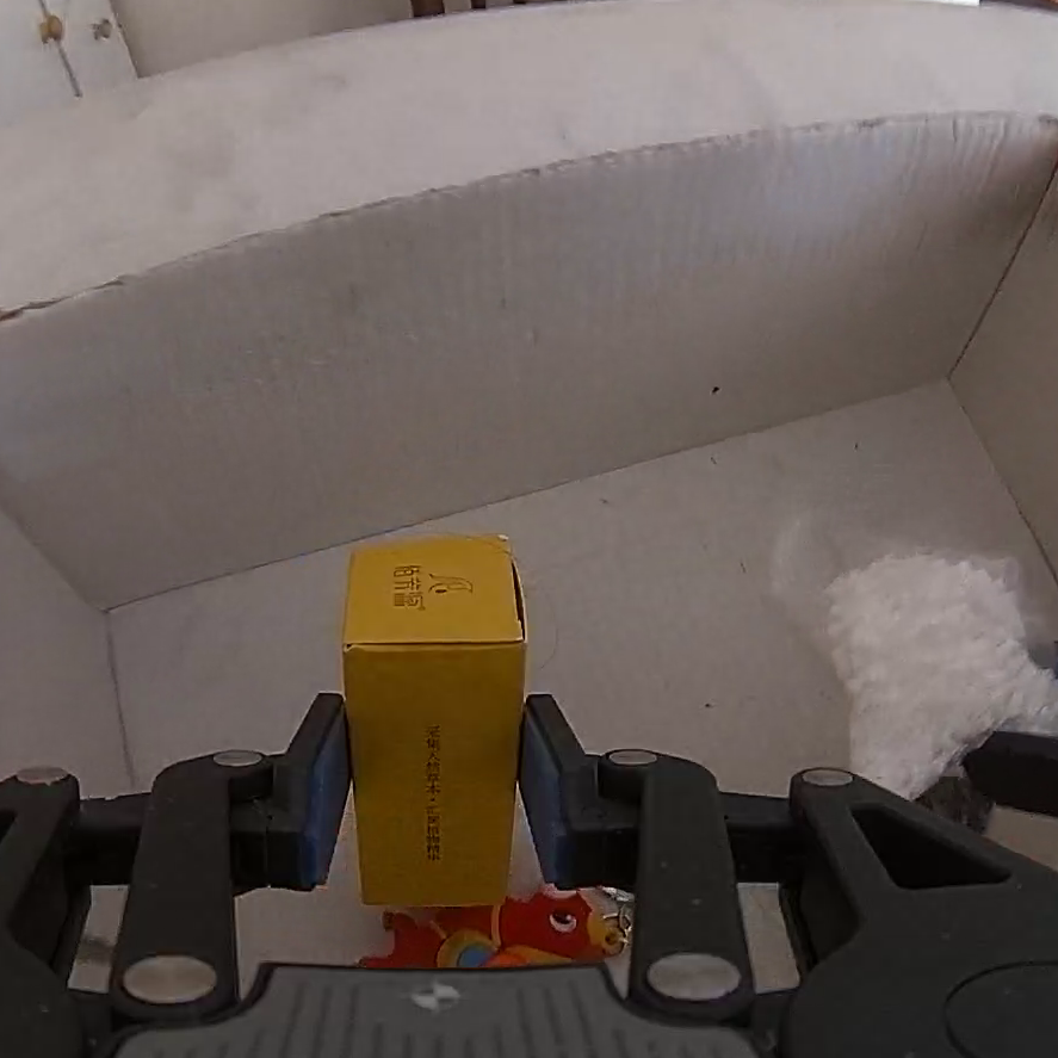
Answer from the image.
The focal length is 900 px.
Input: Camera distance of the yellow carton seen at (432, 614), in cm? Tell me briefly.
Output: Measured from the camera, the yellow carton seen at (432, 614) is 13.8 centimetres away.
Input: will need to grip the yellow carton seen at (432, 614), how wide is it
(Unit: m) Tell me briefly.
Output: The yellow carton seen at (432, 614) measures 0.027 metres across.
